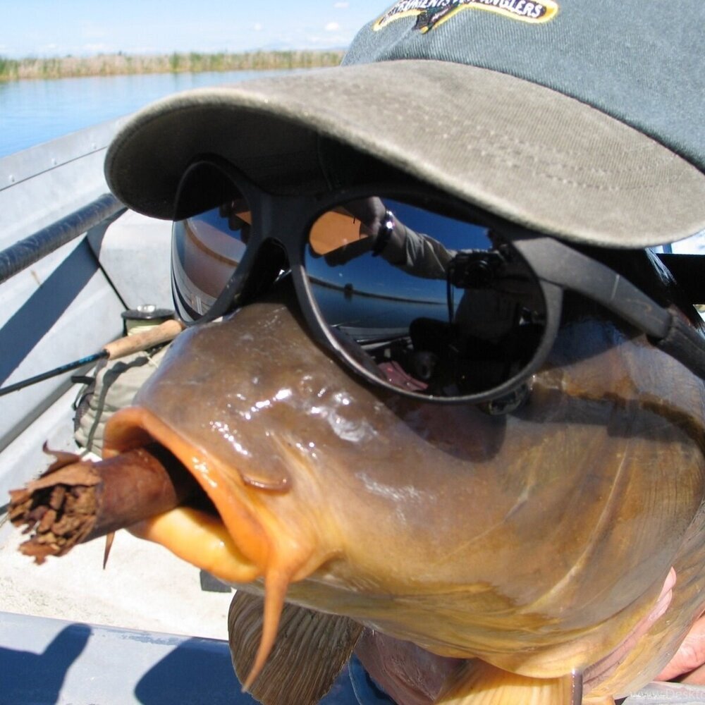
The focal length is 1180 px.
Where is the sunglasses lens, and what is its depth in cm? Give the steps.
Location: (423, 296)
Edge pixels: (309, 237), (533, 355)
Apparent span = √((533 − 309)² + (355 − 237)²) = 253 px
Physical span ≈ 6.1 cm
Depth = focal length × physical span ÷ apparent span = 1180 × 6.1 ÷ 253 = 28.5 cm
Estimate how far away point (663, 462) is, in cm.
32.6
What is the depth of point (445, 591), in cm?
29.9
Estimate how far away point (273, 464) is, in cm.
26.9
